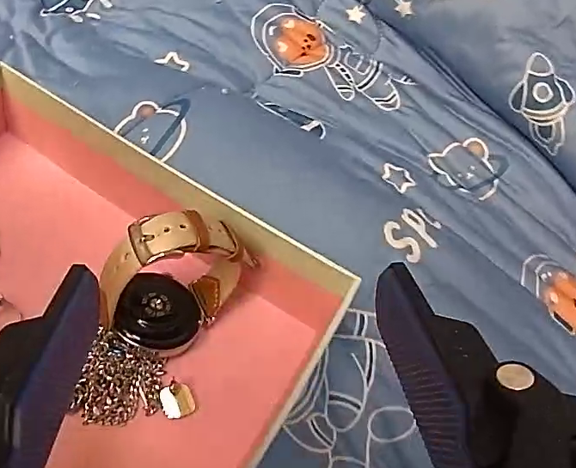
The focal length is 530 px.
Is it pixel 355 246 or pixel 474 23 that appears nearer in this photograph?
pixel 355 246

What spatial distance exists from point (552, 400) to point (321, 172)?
0.203 meters

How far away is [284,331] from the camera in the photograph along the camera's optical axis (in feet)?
0.776

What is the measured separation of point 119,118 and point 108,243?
7.4 centimetres

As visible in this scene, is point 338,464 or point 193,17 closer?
point 338,464

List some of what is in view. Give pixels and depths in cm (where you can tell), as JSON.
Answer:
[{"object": "beige strap", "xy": [168, 235], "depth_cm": 18.0}, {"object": "blue astronaut-print quilt", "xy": [494, 59], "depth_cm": 33.8}, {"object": "silver chain", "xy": [115, 378]}]

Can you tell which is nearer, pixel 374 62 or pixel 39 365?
pixel 39 365

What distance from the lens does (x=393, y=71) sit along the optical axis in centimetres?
37.1

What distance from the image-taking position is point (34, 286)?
0.213 meters

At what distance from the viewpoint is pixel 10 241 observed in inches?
8.71

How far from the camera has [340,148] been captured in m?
0.318

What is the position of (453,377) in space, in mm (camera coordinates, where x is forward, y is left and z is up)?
(84, -28, -25)

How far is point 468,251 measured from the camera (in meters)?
0.277

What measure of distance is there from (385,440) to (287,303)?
7.6 centimetres

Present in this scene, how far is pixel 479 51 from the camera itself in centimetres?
34.1

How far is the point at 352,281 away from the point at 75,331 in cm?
12.7

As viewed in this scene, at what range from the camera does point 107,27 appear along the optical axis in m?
0.327

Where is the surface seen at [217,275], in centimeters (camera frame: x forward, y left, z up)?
(22.0, 2.9, -1.8)
